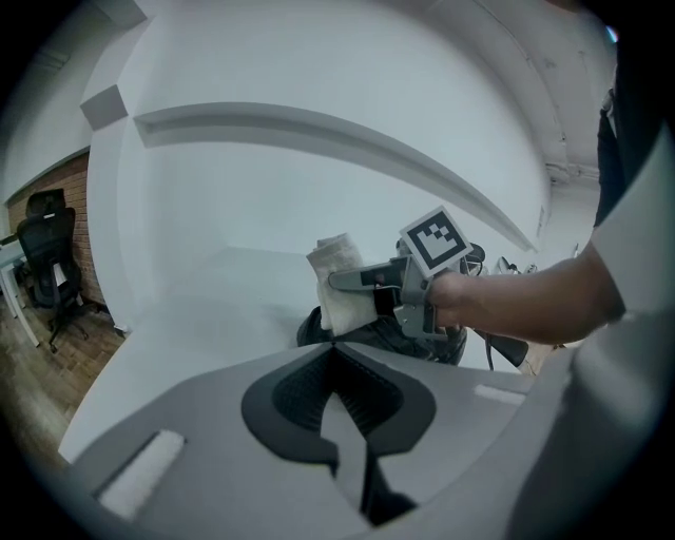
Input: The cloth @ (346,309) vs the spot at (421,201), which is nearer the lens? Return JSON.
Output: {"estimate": "cloth @ (346,309)"}
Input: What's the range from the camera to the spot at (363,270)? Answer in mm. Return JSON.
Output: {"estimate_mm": 212}
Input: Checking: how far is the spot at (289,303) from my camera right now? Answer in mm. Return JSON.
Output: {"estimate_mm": 456}
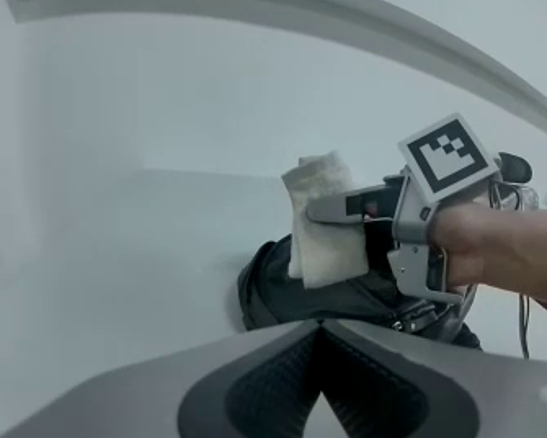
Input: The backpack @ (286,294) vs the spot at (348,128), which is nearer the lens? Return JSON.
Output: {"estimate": "backpack @ (286,294)"}
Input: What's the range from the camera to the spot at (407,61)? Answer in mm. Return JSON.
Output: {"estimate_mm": 845}
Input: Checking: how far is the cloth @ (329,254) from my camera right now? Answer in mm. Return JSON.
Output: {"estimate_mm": 268}
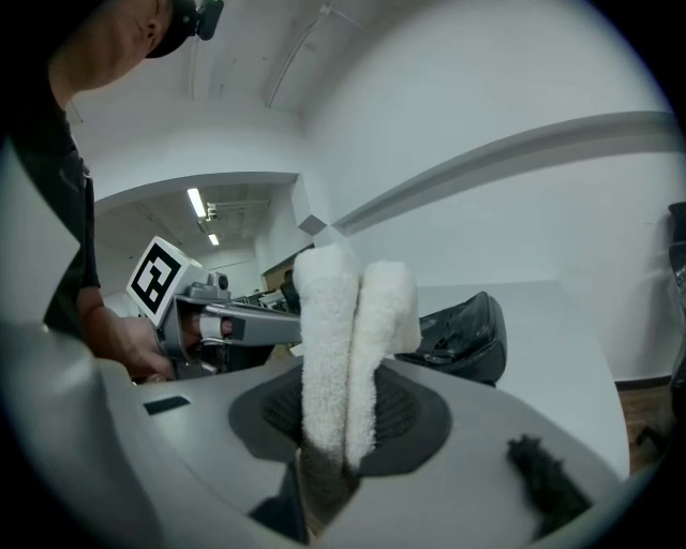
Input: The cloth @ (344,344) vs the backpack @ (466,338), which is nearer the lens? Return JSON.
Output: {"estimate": "cloth"}
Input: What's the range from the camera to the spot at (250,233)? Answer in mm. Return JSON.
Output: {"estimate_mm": 4848}
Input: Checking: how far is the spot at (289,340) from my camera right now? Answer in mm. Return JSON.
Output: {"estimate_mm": 151}
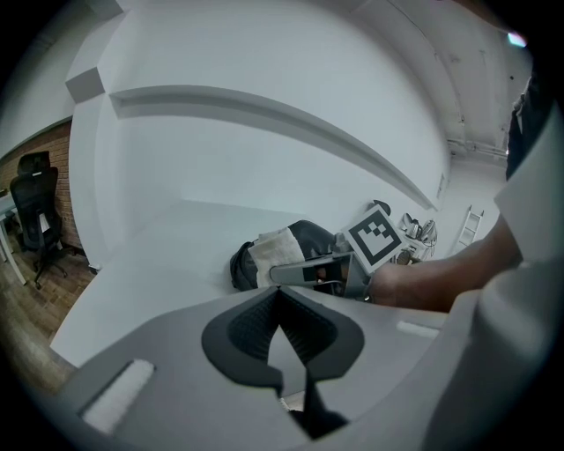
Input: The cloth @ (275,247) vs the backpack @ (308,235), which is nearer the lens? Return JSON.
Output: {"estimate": "cloth"}
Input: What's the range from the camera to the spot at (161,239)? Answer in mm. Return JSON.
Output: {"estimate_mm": 395}
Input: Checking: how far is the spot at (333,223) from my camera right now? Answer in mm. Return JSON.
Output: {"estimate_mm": 1331}
